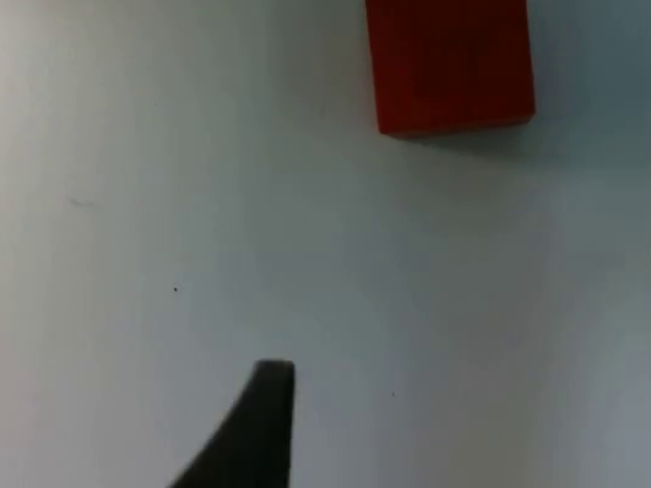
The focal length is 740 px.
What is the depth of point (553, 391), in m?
0.278
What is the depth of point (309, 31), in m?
0.294
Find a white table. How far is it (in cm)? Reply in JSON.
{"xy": [103, 145], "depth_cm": 31.7}
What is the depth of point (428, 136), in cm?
27.8
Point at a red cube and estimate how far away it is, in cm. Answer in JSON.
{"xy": [449, 43], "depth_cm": 23.3}
